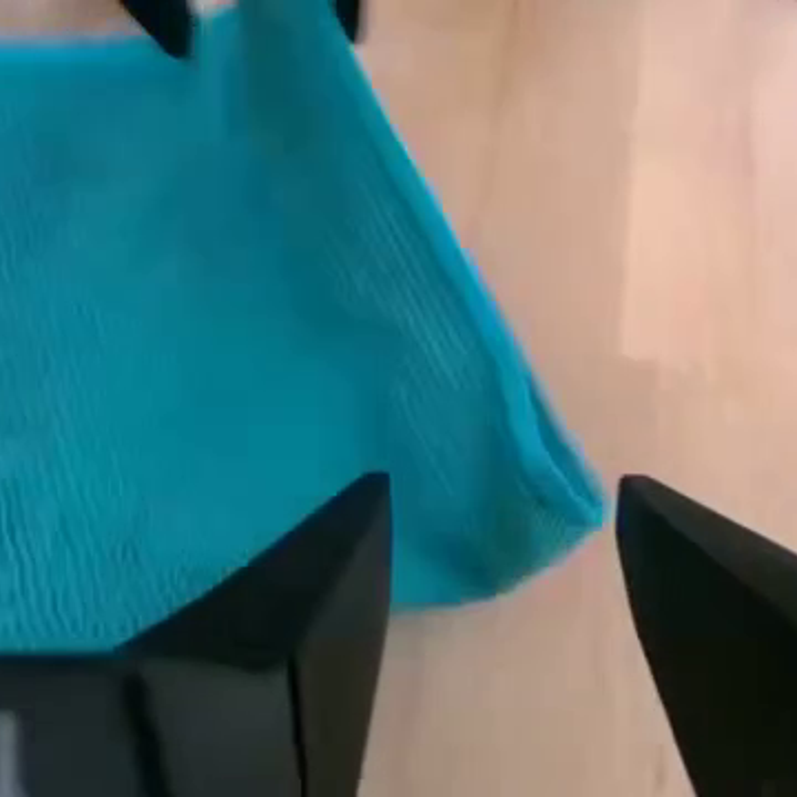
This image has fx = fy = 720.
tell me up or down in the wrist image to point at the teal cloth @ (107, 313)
up
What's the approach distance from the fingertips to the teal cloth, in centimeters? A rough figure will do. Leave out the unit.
5
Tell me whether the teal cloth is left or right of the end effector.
left
